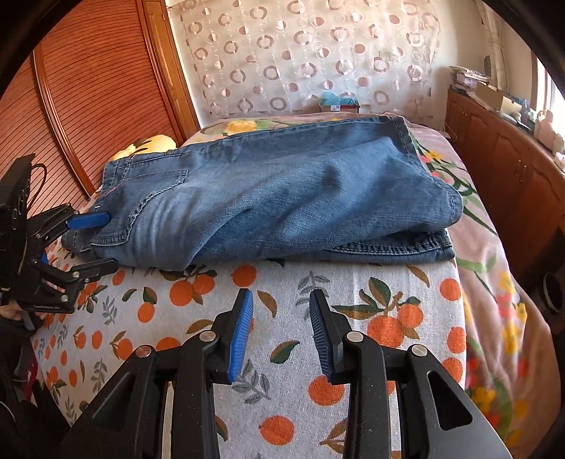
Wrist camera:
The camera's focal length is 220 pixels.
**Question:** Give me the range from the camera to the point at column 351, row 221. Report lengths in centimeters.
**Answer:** 15.5

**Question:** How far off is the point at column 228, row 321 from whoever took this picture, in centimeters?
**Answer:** 8.9

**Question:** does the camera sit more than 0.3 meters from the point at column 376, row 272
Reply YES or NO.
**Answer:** NO

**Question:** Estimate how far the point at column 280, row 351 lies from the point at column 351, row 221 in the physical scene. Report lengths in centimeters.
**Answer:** 10.3

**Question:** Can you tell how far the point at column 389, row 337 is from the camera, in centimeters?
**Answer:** 12.1

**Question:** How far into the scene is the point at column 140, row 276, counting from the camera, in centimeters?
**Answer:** 19.1

